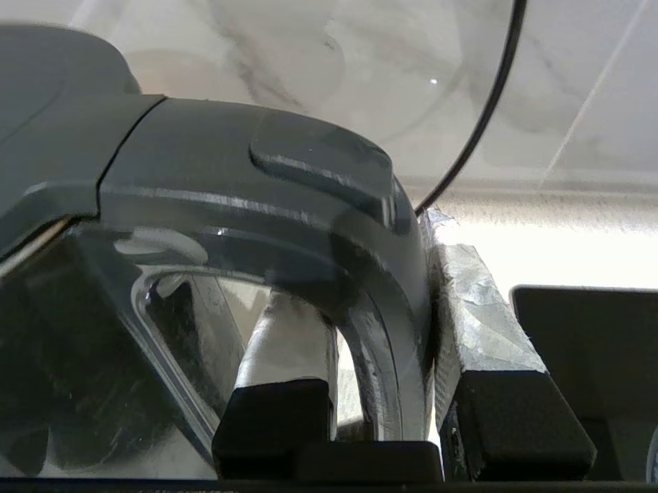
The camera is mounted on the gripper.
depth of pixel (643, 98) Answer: It's about 30.8 centimetres away.
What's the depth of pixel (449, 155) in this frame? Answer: Its depth is about 36.1 centimetres.
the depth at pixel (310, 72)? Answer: About 30.6 centimetres.
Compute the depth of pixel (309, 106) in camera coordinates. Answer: Estimated at 33.0 centimetres.
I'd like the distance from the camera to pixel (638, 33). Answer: It's about 27.2 centimetres away.
